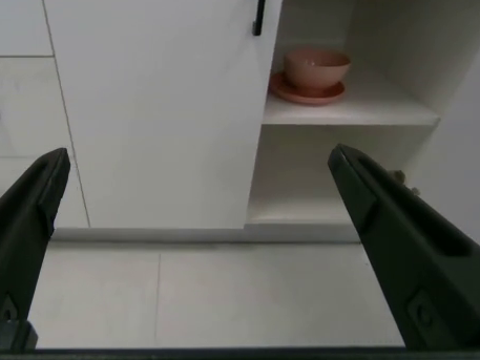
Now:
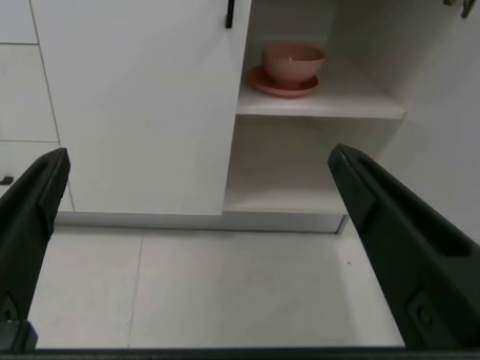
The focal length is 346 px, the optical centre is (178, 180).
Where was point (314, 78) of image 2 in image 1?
[340, 84]
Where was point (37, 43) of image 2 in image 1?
[52, 55]
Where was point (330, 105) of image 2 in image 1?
[359, 112]
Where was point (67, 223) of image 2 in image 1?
[83, 239]
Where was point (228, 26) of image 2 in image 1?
[256, 33]
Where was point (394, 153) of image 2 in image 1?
[426, 161]
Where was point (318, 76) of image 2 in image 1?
[344, 82]
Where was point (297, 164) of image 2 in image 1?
[318, 171]
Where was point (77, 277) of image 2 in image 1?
[95, 297]
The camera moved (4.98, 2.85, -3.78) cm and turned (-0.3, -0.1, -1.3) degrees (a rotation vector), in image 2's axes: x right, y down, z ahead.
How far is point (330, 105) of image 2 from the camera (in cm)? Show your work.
Match in image 1: (359, 112)
Lens distortion: small
Corrected for the turn = (359, 112) rotated by (0.3, 0.1, 1.3) degrees = (361, 114)
Parallax in x = 361 - 330 = 31 px
Pixels from centre = 361 - 178 = 183 px
Depth = (focal length × move right - pixels from centre × move ahead) / parallax = (346 × 4.98 - 183 × (-3.78)) / 31 = (1723.08 - (-691.74)) / 31 = 2414.82 / 31 = 77.9 cm
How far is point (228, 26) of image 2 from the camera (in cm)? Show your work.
Match in image 1: (256, 33)
Lens distortion: small
Corrected for the turn = (256, 33) rotated by (0.3, 0.1, 1.3) degrees = (260, 33)
Parallax in x = 260 - 228 = 32 px
Pixels from centre = 260 - 178 = 82 px
Depth = (focal length × move right - pixels from centre × move ahead) / parallax = (346 × 4.98 - 82 × (-3.78)) / 32 = (1723.08 - (-309.96)) / 32 = 2033.04 / 32 = 63.5 cm
